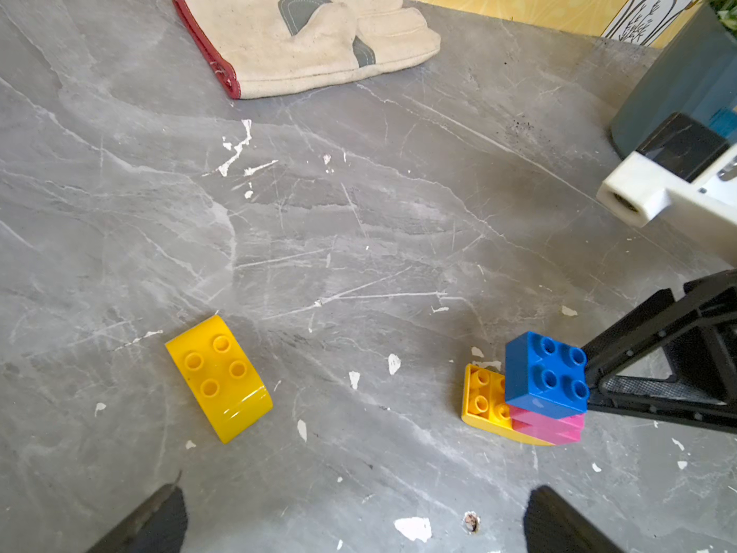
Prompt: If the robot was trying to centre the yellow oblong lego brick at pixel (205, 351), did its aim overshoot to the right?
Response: yes

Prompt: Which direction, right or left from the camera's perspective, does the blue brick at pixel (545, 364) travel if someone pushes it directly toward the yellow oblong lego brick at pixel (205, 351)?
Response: left

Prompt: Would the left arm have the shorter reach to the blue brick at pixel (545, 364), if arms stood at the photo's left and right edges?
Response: no

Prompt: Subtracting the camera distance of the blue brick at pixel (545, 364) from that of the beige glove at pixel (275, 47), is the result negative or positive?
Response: positive

